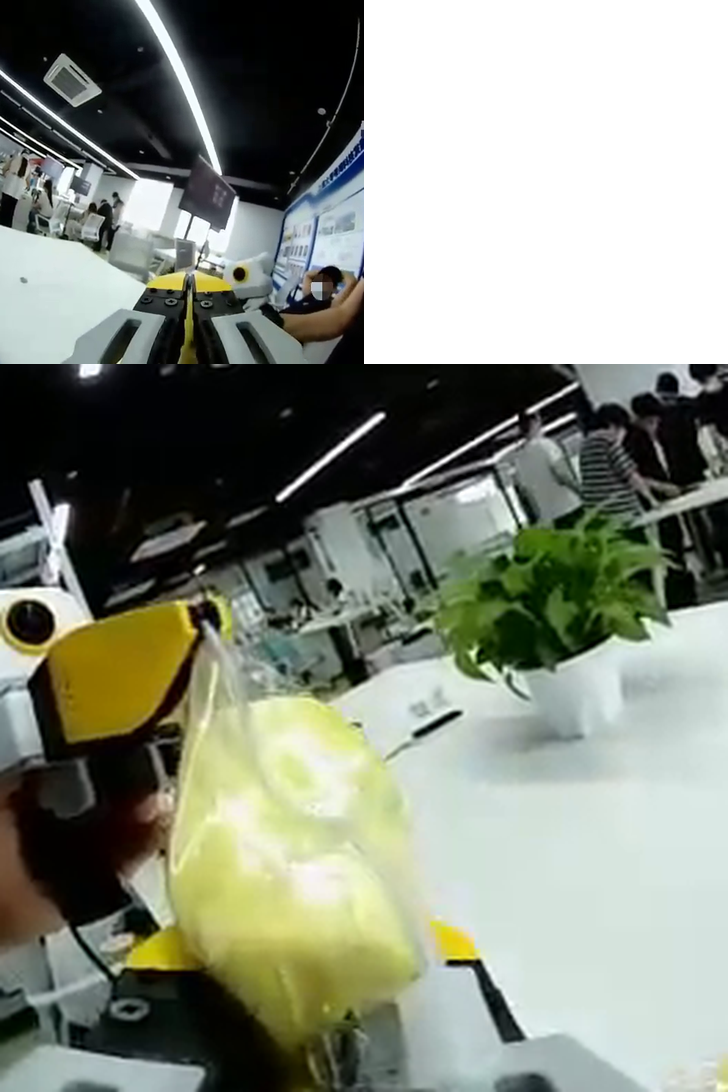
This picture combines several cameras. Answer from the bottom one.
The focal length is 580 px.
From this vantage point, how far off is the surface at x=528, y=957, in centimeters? Roughly 47.2 cm.
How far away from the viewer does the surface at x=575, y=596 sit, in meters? Roughly 0.741 m.
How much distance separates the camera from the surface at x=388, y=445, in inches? Roughly 217.4 in.
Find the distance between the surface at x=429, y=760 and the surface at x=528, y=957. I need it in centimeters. Roughly 60.1 cm.
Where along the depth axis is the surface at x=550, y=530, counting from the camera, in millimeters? Roughly 733 mm.
